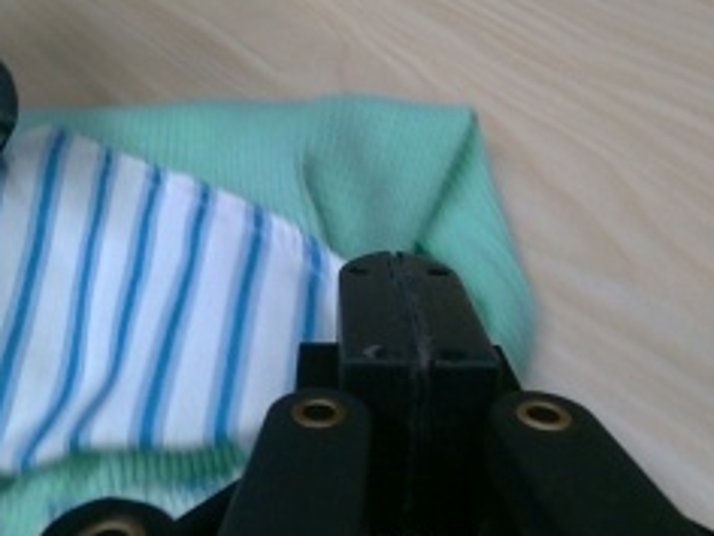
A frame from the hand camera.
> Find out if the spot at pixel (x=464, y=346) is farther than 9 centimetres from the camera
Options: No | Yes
No
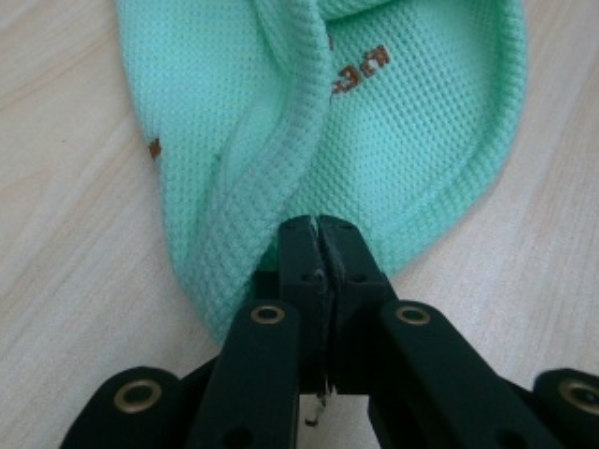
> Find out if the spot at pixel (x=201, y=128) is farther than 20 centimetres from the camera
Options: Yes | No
No
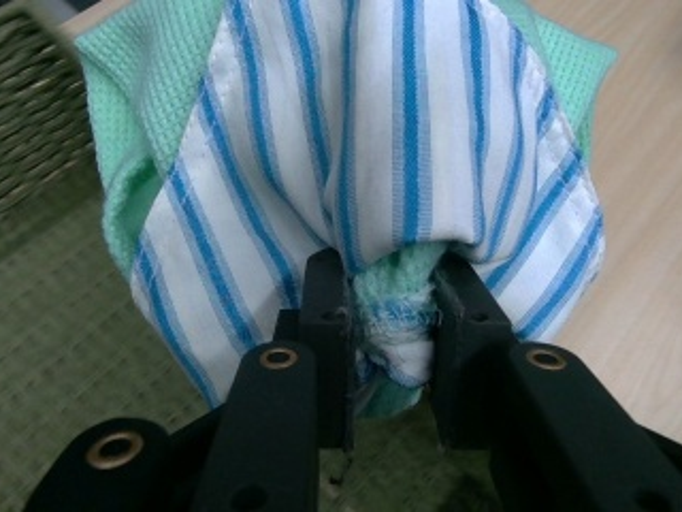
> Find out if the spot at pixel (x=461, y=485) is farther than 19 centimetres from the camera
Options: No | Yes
Yes
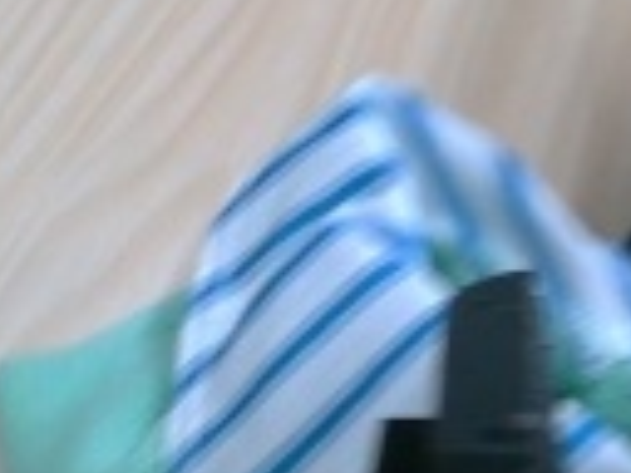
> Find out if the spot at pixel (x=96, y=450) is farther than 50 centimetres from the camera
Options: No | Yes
No
